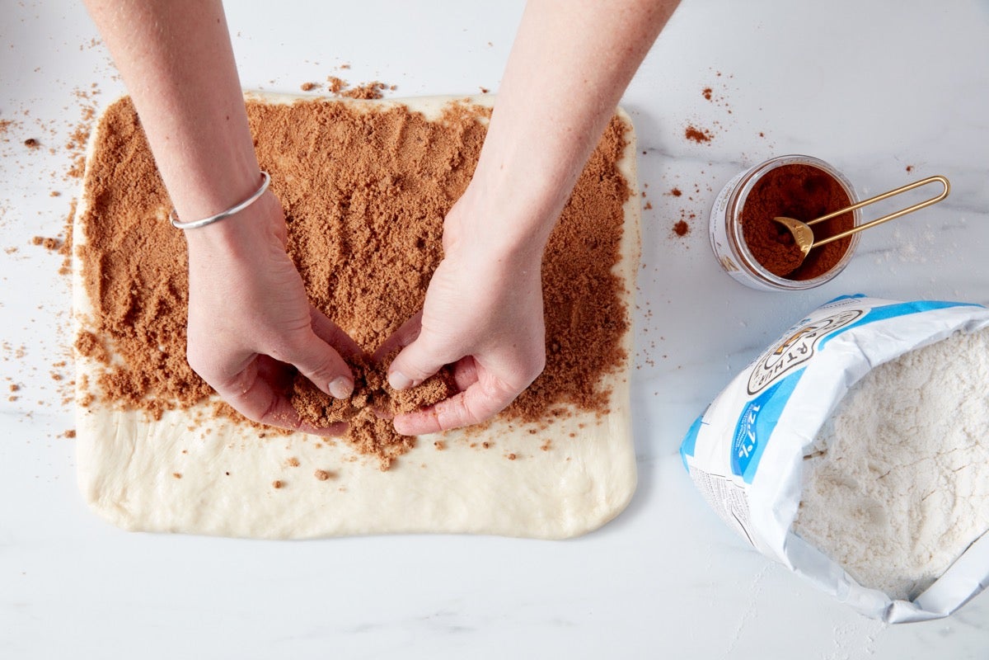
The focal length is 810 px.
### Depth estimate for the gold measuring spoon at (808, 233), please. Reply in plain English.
The gold measuring spoon at (808, 233) has a depth from the camera of 0.55 meters.

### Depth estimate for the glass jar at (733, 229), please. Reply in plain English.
The glass jar at (733, 229) has a depth from the camera of 0.55 meters.

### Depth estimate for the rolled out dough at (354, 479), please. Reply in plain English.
The rolled out dough at (354, 479) has a depth from the camera of 0.56 meters.

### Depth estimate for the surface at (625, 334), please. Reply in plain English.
The surface at (625, 334) has a depth from the camera of 0.57 meters.

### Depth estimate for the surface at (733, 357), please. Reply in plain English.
The surface at (733, 357) has a depth from the camera of 0.60 meters.

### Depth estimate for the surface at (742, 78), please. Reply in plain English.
The surface at (742, 78) has a depth from the camera of 0.61 meters.

